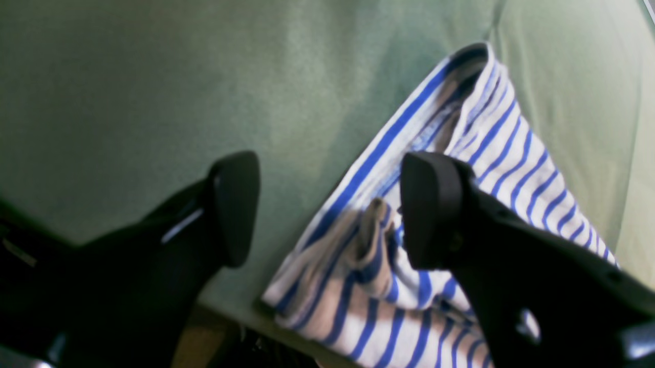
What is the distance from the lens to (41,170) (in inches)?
3.87

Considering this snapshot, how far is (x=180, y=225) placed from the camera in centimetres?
6.8

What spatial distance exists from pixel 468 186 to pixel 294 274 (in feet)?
0.275

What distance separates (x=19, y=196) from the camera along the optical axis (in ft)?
0.313

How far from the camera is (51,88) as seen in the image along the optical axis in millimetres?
101

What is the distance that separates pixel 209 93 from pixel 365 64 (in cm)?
8.5

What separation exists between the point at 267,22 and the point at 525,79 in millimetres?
199

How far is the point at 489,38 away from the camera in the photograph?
0.201m

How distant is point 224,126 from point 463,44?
169 mm

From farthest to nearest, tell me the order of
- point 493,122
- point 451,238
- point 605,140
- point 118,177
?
point 605,140
point 493,122
point 118,177
point 451,238

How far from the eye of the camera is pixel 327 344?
5.02 inches

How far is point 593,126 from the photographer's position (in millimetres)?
256

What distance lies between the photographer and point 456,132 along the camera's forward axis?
150mm

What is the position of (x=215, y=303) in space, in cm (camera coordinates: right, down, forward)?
(-5.0, 5.0, 11.8)

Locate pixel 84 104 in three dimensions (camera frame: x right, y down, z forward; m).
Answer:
(-0.095, -0.032, 0.105)

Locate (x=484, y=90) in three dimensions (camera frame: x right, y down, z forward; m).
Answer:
(0.085, -0.054, 0.154)

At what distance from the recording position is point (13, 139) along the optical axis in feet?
0.314

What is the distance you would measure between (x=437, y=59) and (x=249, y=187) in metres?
0.153

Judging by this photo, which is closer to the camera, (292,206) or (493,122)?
(292,206)

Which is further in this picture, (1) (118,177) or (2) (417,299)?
(2) (417,299)

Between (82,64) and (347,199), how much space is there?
123mm

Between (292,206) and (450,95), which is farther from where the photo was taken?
(450,95)

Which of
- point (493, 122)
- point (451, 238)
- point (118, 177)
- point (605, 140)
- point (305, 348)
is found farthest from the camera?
point (605, 140)
